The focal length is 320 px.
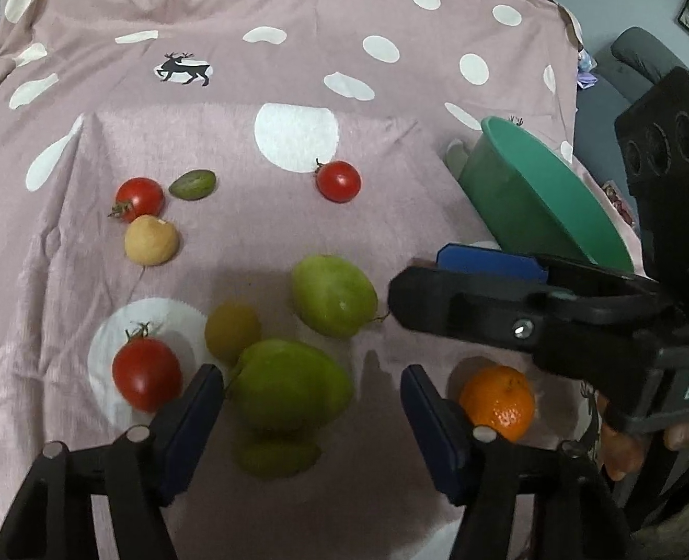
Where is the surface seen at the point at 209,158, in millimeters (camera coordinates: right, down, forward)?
(-91, -85, 196)

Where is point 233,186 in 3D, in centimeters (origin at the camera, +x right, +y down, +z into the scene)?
(-7.3, -6.2, 19.7)

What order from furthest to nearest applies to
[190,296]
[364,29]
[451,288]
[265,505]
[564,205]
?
[364,29] > [564,205] > [190,296] > [265,505] > [451,288]

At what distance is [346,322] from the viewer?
0.147 metres

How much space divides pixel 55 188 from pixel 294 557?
8.57 inches

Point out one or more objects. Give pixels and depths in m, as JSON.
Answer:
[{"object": "orange", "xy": [499, 401], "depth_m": 0.135}, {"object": "pink polka-dot cloth", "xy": [232, 119], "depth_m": 0.202}, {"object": "brownish fruit", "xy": [232, 331], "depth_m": 0.129}, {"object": "pale fruit", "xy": [151, 242], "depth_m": 0.135}, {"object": "small green fruit", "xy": [193, 184], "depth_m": 0.172}, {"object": "large green fruit", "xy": [290, 391], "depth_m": 0.108}]

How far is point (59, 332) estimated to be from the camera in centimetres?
9.6

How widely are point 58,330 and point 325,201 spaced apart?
18.1 centimetres

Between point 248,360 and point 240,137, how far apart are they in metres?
0.166

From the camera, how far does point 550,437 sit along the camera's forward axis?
0.140m

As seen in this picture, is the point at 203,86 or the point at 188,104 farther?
the point at 203,86

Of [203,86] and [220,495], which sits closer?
[220,495]

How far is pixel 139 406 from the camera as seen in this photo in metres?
0.099

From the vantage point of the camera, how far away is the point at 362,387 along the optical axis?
155 millimetres

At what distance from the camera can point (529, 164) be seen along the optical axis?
307 millimetres

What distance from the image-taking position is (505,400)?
0.442ft

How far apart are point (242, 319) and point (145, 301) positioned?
0.055 meters

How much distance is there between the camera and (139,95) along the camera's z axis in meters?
0.203
